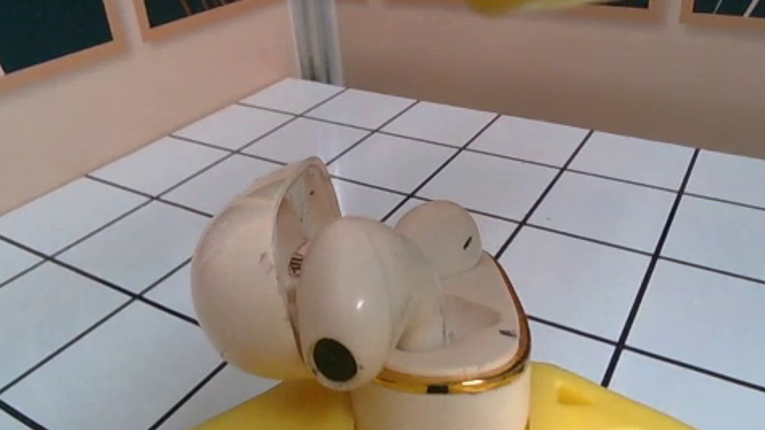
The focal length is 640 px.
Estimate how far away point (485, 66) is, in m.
0.74
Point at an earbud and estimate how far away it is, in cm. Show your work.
Location: (368, 300)
Edges: (325, 228), (388, 353)
Apparent size = √((388 − 325)² + (353 − 228)²) = 140 px
Real size ≈ 1.4 cm
Distance from the camera = focal length × real size ÷ apparent size = 640 × 1.4 ÷ 140 = 6.4 cm
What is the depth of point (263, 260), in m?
0.07
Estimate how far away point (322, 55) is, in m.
0.84
